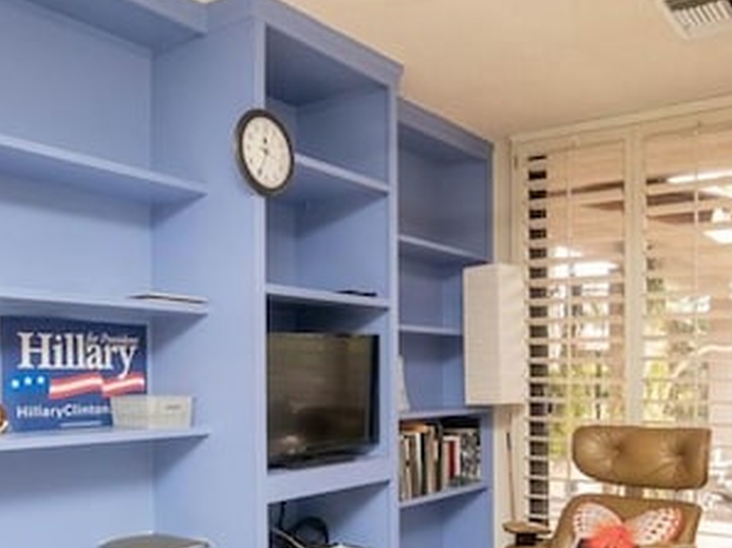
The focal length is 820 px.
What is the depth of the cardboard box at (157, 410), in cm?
272.4
